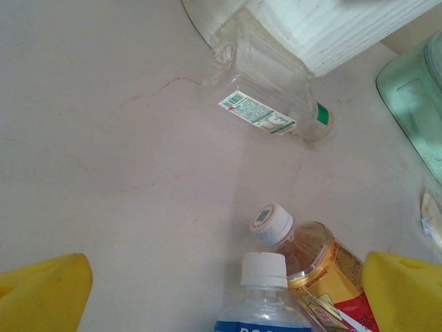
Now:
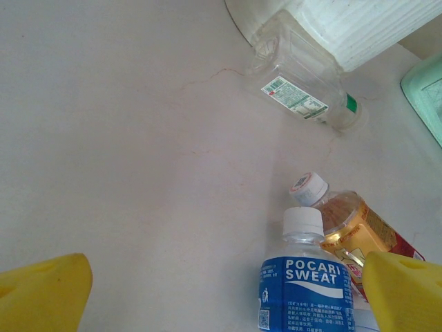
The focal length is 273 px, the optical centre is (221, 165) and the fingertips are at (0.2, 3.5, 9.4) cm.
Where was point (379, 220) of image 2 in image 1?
[350, 257]
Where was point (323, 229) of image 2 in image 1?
[287, 277]
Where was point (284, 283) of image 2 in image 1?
out of view
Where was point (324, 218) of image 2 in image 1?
[288, 261]
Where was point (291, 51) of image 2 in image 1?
[250, 60]
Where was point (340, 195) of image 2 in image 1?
[308, 229]
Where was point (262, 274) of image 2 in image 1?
out of view
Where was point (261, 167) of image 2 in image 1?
[219, 195]
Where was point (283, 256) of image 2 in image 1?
[237, 321]
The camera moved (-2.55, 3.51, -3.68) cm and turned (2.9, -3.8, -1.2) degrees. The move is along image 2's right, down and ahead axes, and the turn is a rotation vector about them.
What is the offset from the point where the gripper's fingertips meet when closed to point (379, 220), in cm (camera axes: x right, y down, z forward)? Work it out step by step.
Match in image 1: (350, 257)
Lens distortion: small
With the camera's turn undone = (350, 257) rotated by (-2.9, 3.8, 1.2) degrees = (373, 279)
Shift in y = 279 - 220 = 59 px
Pixels from centre = 279 - 165 = 114 px
Depth = (focal length × move down - pixels from centre × move ahead) / shift = (273 × 3.51 - 114 × (-3.68)) / 59 = (958.23 - (-419.52)) / 59 = 1377.75 / 59 = 23.4 cm
Right of the camera ≈ 13.7 cm
Down from the camera ≈ 4.7 cm
Offset = (right, down, depth) - fingertips = (13.7, 4.7, 23.4) - (0.2, 3.5, 9.4) = (13.5, 1.2, 14.0) cm
Between the fingers? no
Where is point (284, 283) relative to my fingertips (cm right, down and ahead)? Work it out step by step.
Match in image 1: out of view, so can't triangulate
Estimated depth ≈ 17.4 cm
Right of the camera = (x - centre x) × depth / focal length = (284 - 221) × 17.4 / 273 = 4.0 cm
Down from the camera = (y - centre y) × depth / focal length = (283 - 165) × 17.4 / 273 = 7.5 cm
Offset = (right, down, depth) - fingertips = (4.0, 7.5, 17.4) - (0.2, 3.5, 9.4) = (3.8, 4.0, 8.0) cm
Between the fingers? no
